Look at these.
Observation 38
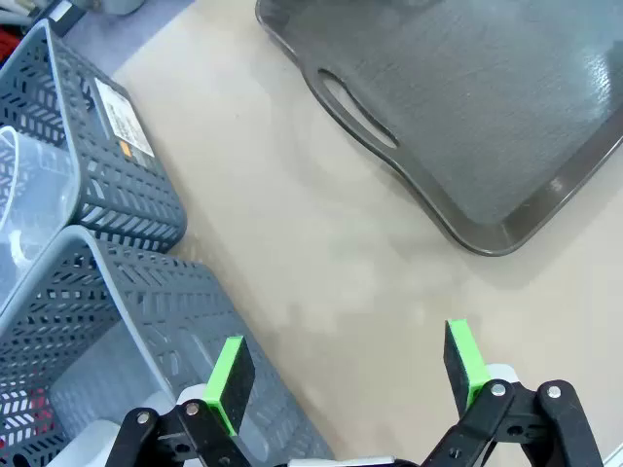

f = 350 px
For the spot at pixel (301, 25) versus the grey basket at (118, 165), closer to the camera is the grey basket at (118, 165).
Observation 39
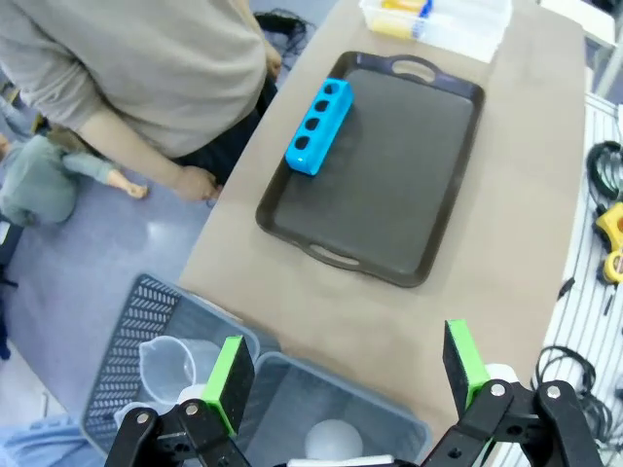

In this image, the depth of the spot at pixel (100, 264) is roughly 1.754 m.
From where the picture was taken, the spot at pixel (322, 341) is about 0.519 m away.
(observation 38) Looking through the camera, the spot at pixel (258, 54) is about 0.282 m away.
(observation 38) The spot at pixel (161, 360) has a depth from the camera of 0.139 m.
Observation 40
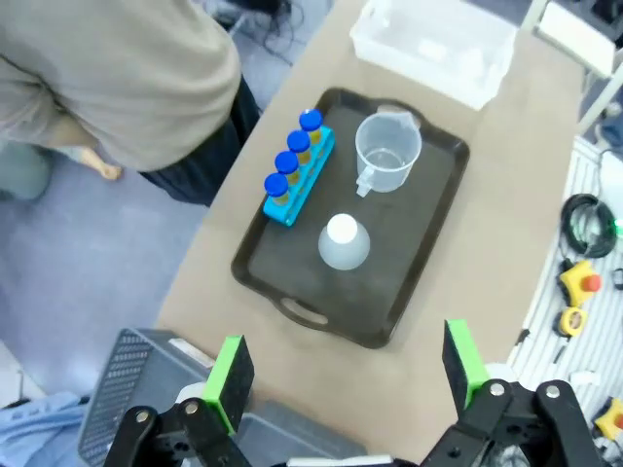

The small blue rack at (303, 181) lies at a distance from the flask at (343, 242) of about 0.155 m.
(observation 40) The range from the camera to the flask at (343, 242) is 0.446 m.
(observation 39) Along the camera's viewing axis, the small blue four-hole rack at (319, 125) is 0.546 m out.
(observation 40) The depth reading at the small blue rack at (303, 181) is 0.555 m.
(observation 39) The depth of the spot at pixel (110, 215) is 1.830 m.
